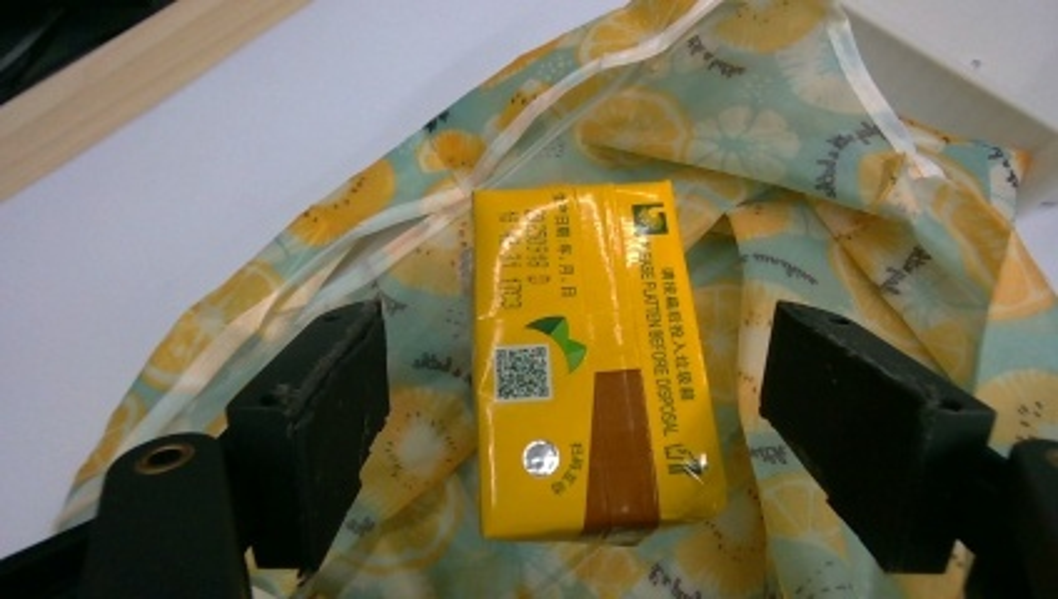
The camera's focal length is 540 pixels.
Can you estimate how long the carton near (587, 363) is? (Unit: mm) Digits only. 64
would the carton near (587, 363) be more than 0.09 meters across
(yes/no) No
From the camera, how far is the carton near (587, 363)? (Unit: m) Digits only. 0.09
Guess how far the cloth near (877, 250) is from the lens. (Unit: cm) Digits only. 18
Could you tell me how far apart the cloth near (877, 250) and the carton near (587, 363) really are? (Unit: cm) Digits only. 14
